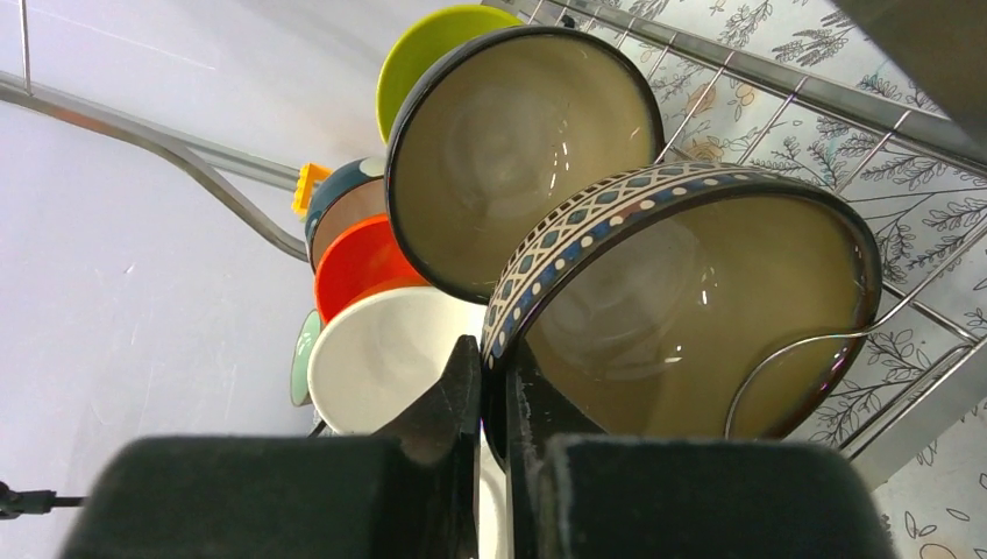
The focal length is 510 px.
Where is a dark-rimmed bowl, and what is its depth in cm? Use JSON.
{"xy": [524, 151], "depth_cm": 23.6}
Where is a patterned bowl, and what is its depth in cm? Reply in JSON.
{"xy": [698, 315], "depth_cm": 16.5}
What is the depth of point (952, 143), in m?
0.175
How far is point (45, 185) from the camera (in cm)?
64.5
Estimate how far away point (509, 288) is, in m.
0.121
